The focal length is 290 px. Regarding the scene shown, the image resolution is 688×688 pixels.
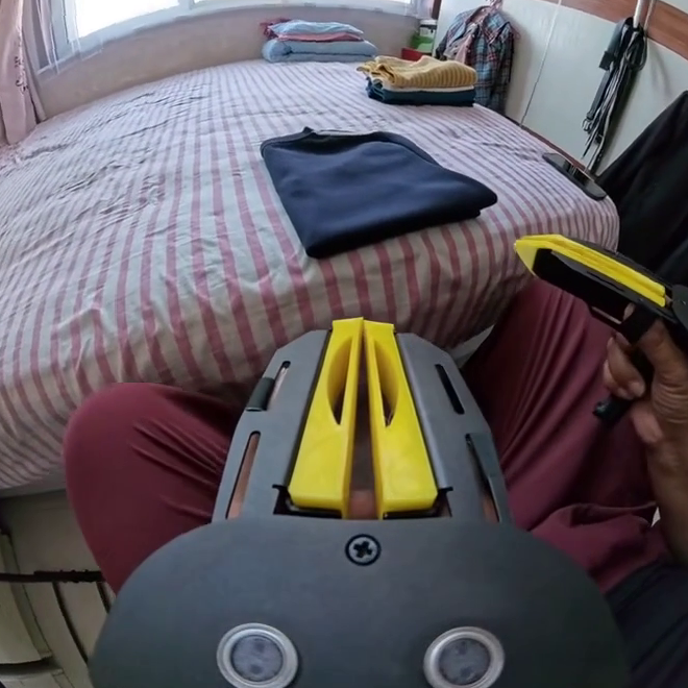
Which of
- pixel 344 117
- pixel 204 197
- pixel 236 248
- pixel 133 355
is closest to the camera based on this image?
pixel 133 355

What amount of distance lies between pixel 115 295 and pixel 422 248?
1.423ft

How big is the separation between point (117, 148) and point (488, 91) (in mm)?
1913

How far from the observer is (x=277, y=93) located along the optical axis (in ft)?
2.702

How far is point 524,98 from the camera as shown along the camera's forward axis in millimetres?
1152

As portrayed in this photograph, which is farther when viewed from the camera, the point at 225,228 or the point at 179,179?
the point at 179,179

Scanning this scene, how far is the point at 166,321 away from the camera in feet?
1.047

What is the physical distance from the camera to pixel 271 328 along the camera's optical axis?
35.4 centimetres

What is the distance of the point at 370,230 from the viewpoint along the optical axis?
358mm

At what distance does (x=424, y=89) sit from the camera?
744mm

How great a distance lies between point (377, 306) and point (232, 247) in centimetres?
21.4

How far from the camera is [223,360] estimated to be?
35.2 centimetres

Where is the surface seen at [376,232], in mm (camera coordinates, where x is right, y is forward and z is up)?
(43, 362, 144)

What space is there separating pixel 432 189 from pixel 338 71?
4.255 ft

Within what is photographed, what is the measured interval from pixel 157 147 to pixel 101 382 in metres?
0.663

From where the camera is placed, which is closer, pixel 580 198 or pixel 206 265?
pixel 206 265

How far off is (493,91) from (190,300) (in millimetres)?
2017

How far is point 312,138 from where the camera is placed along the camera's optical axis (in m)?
0.493

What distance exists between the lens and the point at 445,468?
6.8cm

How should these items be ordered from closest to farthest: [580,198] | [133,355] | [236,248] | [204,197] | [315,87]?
[133,355] → [236,248] → [204,197] → [580,198] → [315,87]

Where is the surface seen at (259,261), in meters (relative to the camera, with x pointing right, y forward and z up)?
(-0.109, 0.355, 0.105)

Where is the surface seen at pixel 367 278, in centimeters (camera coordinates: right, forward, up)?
(3.1, 37.8, 8.6)

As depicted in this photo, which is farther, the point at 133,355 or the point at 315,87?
the point at 315,87
